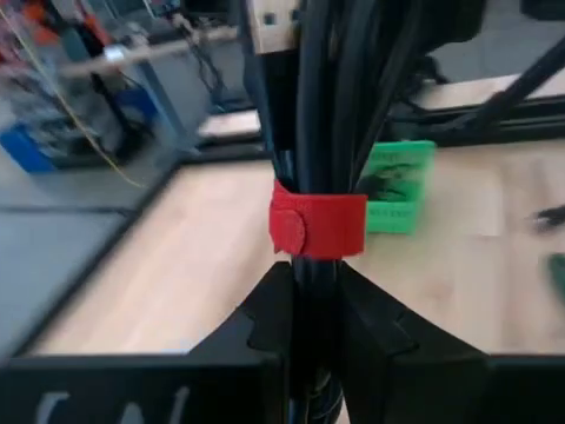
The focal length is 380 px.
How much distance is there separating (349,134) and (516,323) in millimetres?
320

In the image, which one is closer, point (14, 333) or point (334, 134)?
point (334, 134)

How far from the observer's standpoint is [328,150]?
0.256 feet

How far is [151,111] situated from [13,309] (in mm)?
1943

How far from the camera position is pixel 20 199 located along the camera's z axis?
313.7cm

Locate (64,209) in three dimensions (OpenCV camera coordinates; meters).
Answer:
(-1.600, -0.021, 2.755)

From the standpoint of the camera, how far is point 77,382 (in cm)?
3.5

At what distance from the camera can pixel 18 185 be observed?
3379 millimetres

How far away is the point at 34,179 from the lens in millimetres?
3377

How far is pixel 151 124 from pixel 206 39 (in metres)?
1.66

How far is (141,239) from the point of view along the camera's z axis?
0.59 metres

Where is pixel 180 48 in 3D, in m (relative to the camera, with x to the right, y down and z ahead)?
(-0.517, -0.827, 1.926)

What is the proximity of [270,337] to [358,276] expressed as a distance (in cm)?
3.7

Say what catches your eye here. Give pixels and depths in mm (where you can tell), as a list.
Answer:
- red strap (318, 224): 80 mm
- bundled black USB cable (321, 107)

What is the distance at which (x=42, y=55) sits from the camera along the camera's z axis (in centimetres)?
244.5

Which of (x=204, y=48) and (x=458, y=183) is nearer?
(x=458, y=183)

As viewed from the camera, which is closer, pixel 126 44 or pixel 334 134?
pixel 334 134

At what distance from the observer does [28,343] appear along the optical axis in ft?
1.57
